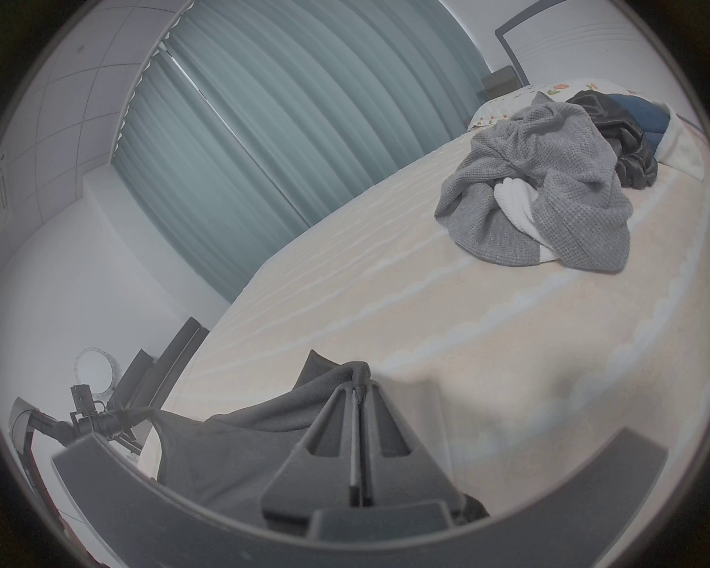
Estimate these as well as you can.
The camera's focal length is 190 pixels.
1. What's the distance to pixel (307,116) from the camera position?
Looks like 100.4 cm.
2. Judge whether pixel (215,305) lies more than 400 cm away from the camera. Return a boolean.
False
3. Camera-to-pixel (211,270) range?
197.2 cm or so.
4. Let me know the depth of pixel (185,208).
Roughly 147.3 cm.
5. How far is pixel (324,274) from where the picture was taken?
Pixel (324,274) sits about 40.3 cm away.
